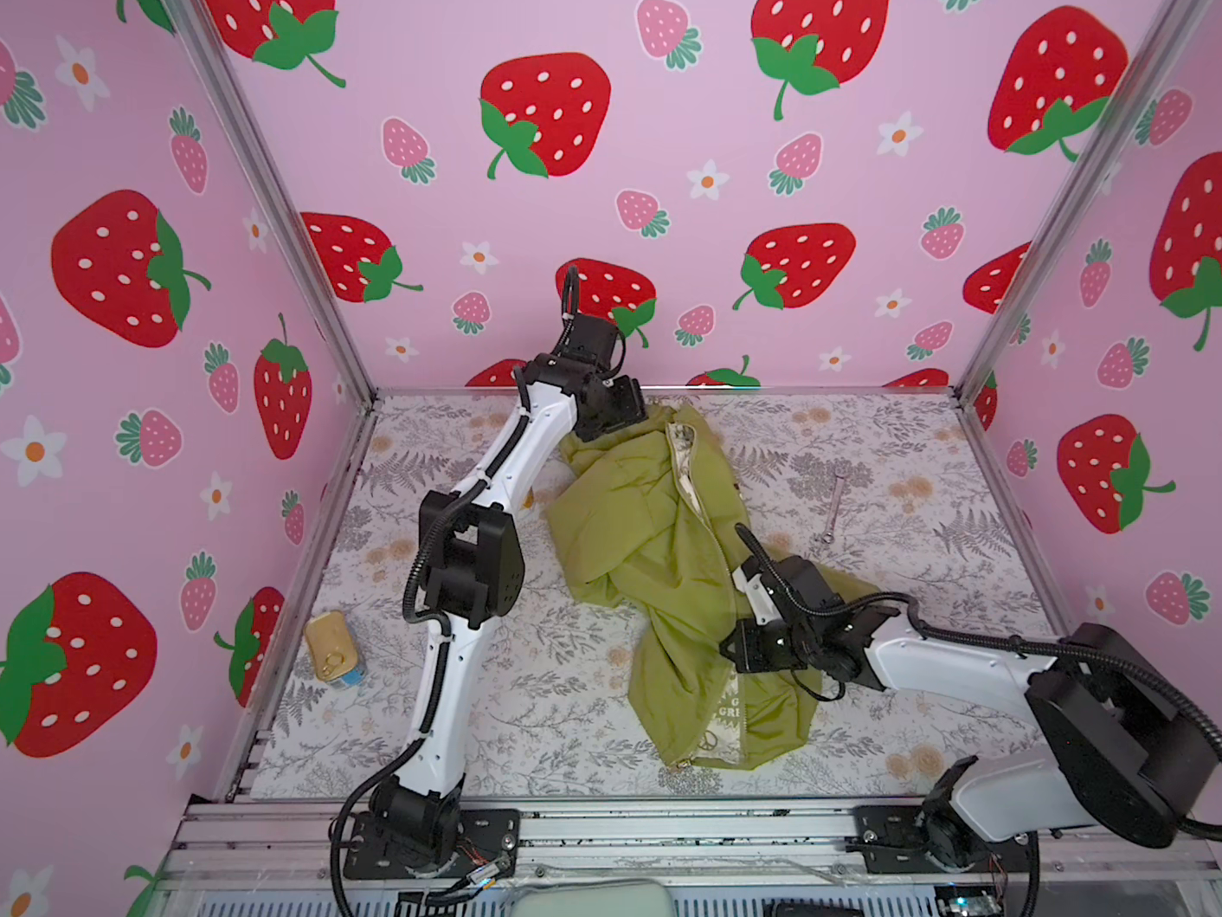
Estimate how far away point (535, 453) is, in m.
0.68
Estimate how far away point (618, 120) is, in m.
0.90
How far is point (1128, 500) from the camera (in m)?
0.87
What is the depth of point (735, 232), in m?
1.02
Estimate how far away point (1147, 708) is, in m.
0.47
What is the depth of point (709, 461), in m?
1.00
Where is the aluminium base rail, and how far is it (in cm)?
(894, 842), 75.1 cm
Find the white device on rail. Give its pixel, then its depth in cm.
(629, 904), 68.5 cm
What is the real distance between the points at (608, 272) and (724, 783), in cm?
79.7
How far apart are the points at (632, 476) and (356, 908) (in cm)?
63.6
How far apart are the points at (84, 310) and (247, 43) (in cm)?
41.9
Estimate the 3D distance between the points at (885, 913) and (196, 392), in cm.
104.1
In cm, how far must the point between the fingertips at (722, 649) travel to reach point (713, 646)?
1.4
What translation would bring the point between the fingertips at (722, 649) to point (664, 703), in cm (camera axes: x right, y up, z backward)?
-8.4, -5.5, 5.2
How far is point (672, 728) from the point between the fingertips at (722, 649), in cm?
12.9
